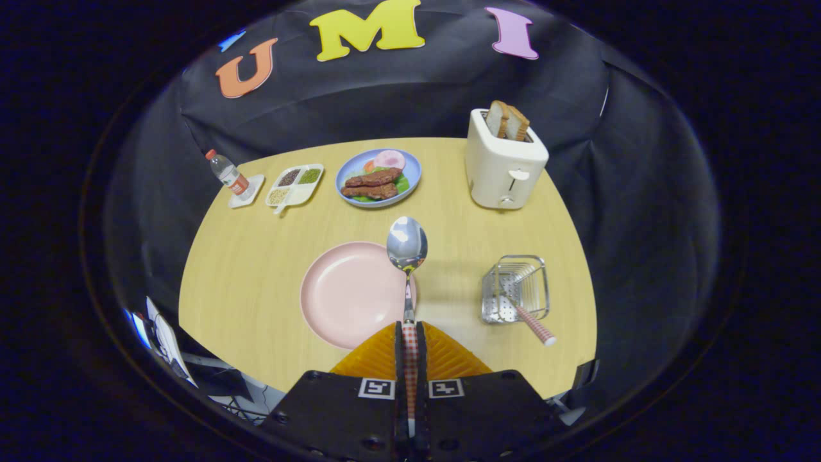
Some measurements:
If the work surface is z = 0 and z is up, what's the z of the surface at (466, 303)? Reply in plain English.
Relative to the work surface, the height of the surface at (466, 303) is 0.0 centimetres.
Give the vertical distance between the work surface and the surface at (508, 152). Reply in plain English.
The surface at (508, 152) is 16.8 centimetres above the work surface.
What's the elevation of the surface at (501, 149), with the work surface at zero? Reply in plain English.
Measured up from the work surface, the surface at (501, 149) is at 16.9 centimetres.
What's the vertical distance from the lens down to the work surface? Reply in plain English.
The camera is 34.6 centimetres above the work surface.
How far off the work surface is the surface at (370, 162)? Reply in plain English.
The surface at (370, 162) is 1.9 centimetres above the work surface.
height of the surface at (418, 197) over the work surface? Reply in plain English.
The surface at (418, 197) is 0.0 centimetres above the work surface.
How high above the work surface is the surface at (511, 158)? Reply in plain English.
Relative to the work surface, the height of the surface at (511, 158) is 16.0 centimetres.
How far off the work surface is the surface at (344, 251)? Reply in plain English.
Relative to the work surface, the height of the surface at (344, 251) is 1.8 centimetres.
